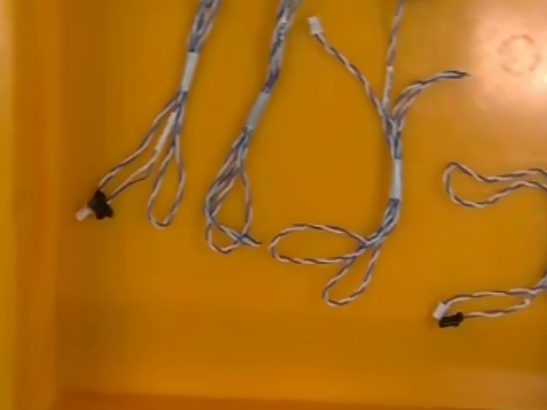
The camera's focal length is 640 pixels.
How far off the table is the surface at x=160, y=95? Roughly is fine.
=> approximately 0 cm
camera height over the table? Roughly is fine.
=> approximately 32 cm
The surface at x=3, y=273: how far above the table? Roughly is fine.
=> approximately 6 cm
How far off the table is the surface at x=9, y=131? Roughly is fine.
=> approximately 7 cm
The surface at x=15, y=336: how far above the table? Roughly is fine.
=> approximately 6 cm
